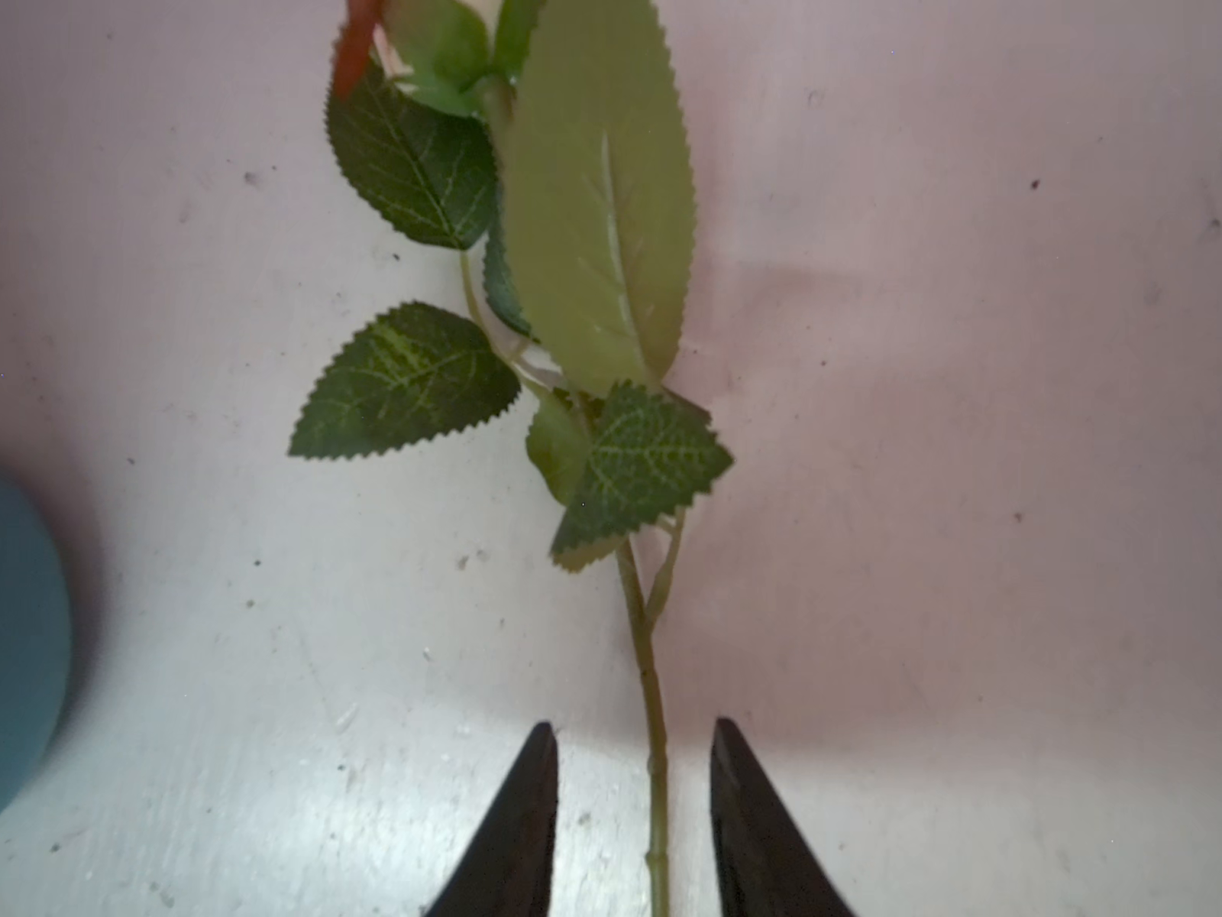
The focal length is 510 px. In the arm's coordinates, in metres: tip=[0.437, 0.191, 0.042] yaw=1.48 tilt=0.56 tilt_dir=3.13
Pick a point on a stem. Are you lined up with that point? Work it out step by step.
Stem: pixel (651, 675)
Where the gripper would land: (624, 695)
Error right in the image ≈ 0.007 m
Error up in the image ≈ 0.005 m
Image right, in the arm's axes = (cos(yaw), sin(yaw)) = (cos(1.48), sin(1.48)) = (0.091, 0.996)
Image up, in the arm's axes = (-sin(yaw), cos(yaw)) = (-0.996, 0.091)
Move = error right * image right + error up * image up = 0.007 * (0.091, 0.996) + 0.005 * (-0.996, 0.091) = (-0.004, 0.007) m
Target = tip + move = (0.437, 0.191) + (-0.004, 0.007) = (0.433, 0.198) m
Distance to move = sqrt((-0.004)^2 + 0.007^2) = 0.008 m
Lined up (within 0.02 m)? 0.008 < 0.02, so yes
